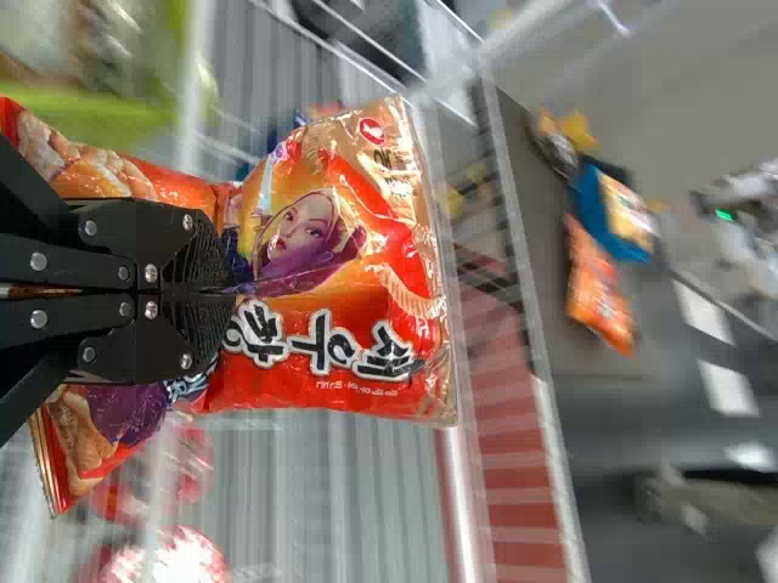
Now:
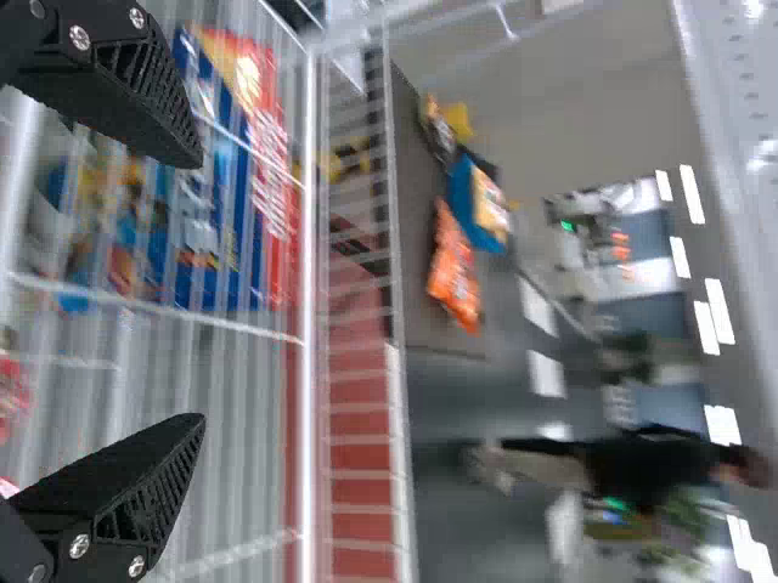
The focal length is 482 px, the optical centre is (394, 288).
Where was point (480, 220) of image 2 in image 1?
[619, 230]
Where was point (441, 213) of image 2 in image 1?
[573, 230]
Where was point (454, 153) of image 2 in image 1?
[577, 166]
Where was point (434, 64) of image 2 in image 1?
[542, 80]
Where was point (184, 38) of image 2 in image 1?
[302, 120]
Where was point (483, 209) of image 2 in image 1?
[619, 218]
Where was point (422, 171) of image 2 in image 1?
[545, 191]
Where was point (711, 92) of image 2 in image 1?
out of view
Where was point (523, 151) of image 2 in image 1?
[656, 147]
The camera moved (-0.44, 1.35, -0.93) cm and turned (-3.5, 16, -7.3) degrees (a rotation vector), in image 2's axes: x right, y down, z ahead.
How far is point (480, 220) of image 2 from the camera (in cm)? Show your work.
Match in image 1: (619, 230)
Lens distortion: small
Without the rotation = (619, 230) rotated by (3.5, -16, 7.3) degrees = (479, 225)
Parallax in y = 225 − 220 = 5 px, too small to triangulate
Depth by eye ≈ 142.0 cm
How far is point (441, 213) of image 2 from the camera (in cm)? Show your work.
Match in image 1: (573, 230)
Lens distortion: small
Without the rotation = (573, 230) rotated by (3.5, -16, 7.3) degrees = (439, 218)
Parallax in y = 218 − 213 = 5 px, too small to triangulate
Depth by eye ≈ 129.5 cm
